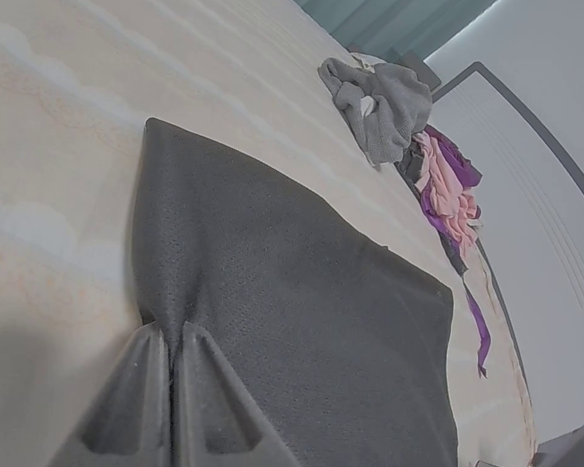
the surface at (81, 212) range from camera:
0.094 m
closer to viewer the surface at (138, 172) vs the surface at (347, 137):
the surface at (138, 172)
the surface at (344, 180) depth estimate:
0.329 m
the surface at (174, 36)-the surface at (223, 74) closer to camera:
the surface at (174, 36)
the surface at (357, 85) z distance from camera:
0.538 m
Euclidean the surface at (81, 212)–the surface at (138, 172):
0.035 m
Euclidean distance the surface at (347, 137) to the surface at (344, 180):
0.125 m
